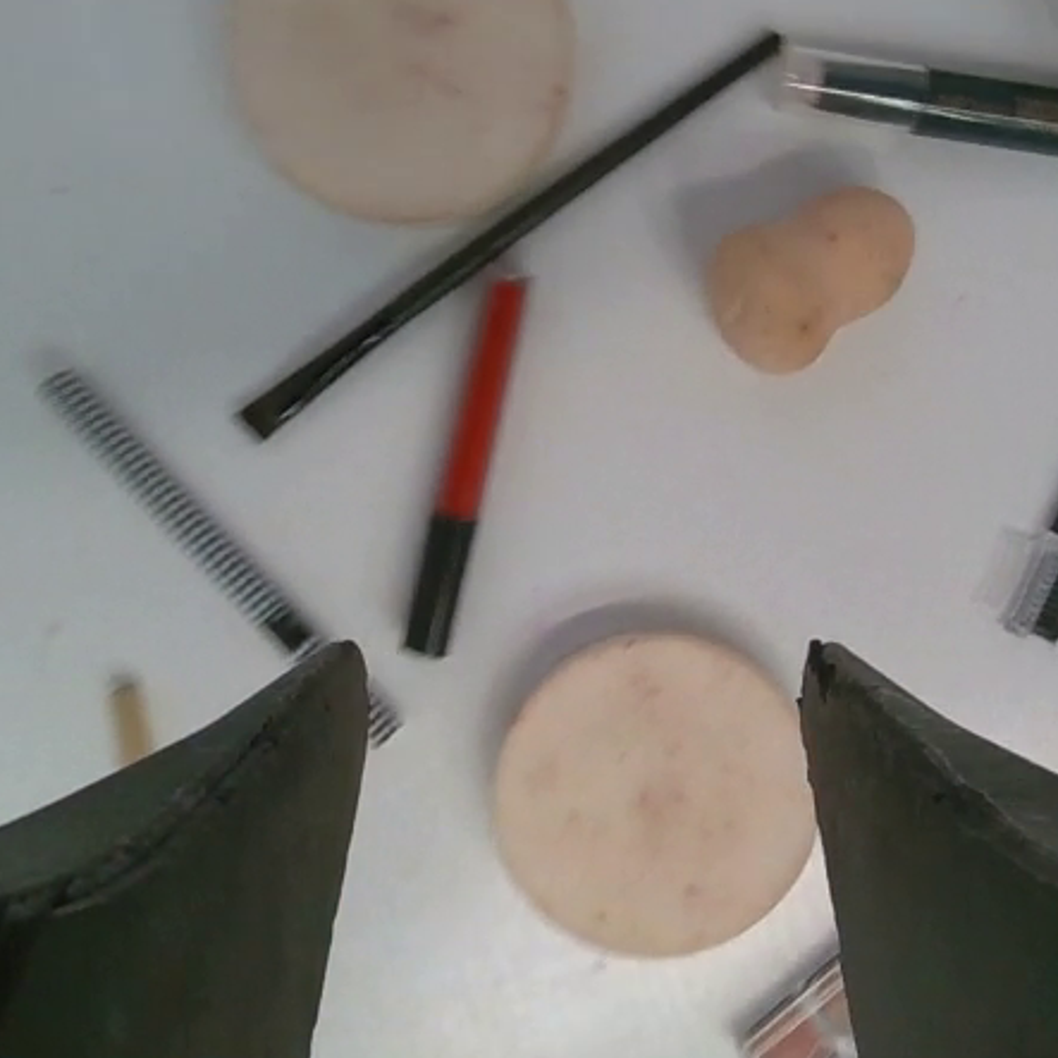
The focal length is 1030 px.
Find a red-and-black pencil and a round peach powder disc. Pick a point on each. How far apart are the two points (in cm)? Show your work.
Red-and-black pencil: at (457, 509), depth ≈ 27.0 cm
Round peach powder disc: at (653, 796), depth ≈ 27.7 cm
Gap in the image plane ≈ 9.3 cm
Depth gap = 27.7 - 27.0 = 0.7 cm
Distance = √(gap in the image plane² + depth gap²) = √(9.3² + 0.7²) = 9.3 cm
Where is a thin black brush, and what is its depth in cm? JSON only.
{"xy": [1054, 574], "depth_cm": 28.4}
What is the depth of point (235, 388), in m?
0.28
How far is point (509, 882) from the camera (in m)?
0.29
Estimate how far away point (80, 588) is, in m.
0.28
